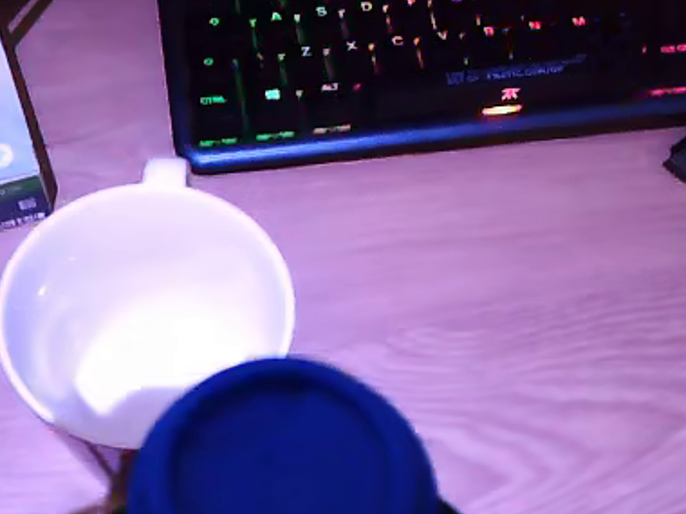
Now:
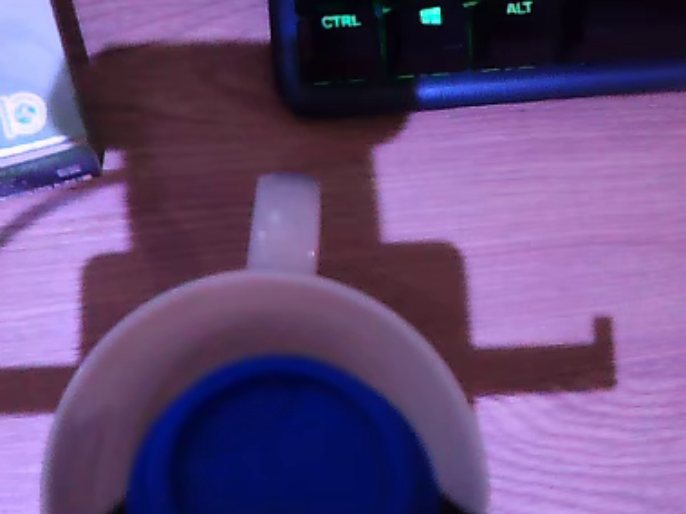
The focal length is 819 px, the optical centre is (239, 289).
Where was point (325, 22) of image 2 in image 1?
[203, 100]
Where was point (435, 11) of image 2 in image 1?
[276, 91]
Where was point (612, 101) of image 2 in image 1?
[414, 157]
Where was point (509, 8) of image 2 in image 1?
[324, 87]
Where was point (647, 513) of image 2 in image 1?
[469, 423]
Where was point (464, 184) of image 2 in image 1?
[314, 211]
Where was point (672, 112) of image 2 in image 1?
[457, 161]
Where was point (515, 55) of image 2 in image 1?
[334, 117]
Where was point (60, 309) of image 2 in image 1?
hidden
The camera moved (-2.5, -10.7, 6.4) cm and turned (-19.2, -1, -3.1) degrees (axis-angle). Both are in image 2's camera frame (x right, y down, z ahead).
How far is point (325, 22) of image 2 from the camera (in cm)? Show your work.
Match in image 1: (203, 100)
Lens distortion: small
Without the rotation = (203, 100) rotated by (19.2, 1, 3.1) degrees = (233, -228)
Disparity in y = -228 - 22 = -250 px
Pixels from centre = -228 - 289 = -517 px
Depth = (focal length * move down - pixels from centre * move ahead) / disparity = (819 * (-10.7) - (-517) * 6.4) / (-250) = (-8763.3 - (-3308.8)) / (-250) = -5454.5 / (-250) = 21.8 cm
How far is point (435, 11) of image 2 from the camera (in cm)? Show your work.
Match in image 1: (276, 91)
Lens distortion: small
Without the rotation = (276, 91) rotated by (19.2, 1, 3.1) degrees = (318, -236)
Disparity in y = -236 - 11 = -247 px
Pixels from centre = -236 - 289 = -525 px
Depth = (focal length * move down - pixels from centre * move ahead) / disparity = (819 * (-10.7) - (-525) * 6.4) / (-247) = (-8763.3 - (-3360)) / (-247) = -5403.3 / (-247) = 21.9 cm
